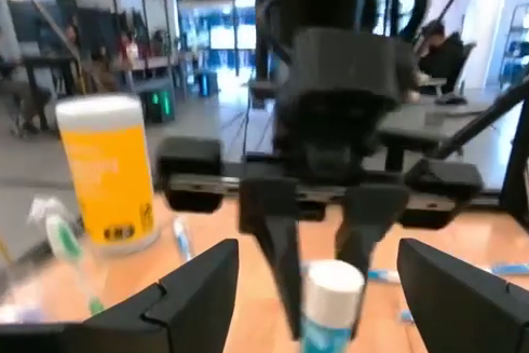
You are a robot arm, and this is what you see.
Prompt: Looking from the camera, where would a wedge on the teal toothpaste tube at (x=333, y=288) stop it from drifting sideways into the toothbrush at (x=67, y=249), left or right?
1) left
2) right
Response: 1)

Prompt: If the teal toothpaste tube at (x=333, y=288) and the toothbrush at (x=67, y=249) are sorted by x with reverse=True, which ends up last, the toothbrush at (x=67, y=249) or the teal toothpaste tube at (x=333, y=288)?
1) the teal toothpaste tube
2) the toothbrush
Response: 2)

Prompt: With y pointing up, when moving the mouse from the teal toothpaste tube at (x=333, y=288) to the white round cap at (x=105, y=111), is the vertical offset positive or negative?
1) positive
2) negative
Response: 1)

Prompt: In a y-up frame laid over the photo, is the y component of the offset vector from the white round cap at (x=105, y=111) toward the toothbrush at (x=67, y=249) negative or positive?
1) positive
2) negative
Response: 2)

